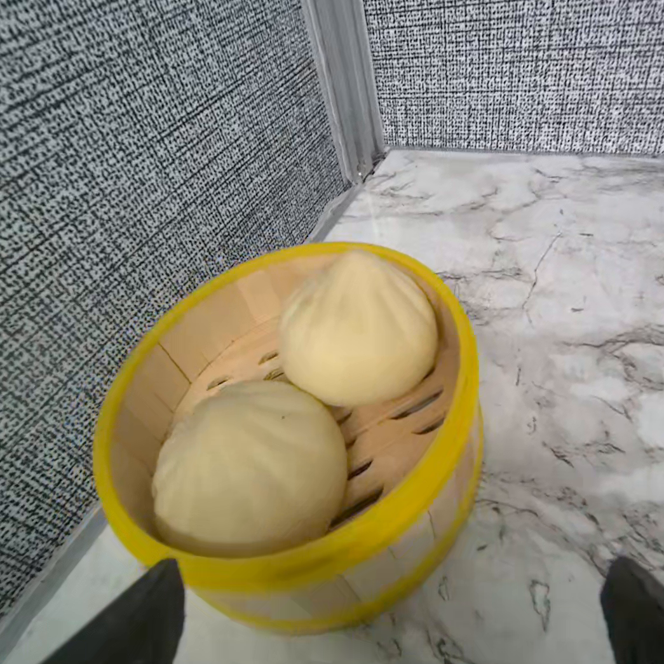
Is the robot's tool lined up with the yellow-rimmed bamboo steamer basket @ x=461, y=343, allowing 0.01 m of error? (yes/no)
no
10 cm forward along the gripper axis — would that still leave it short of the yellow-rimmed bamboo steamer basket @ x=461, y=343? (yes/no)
no
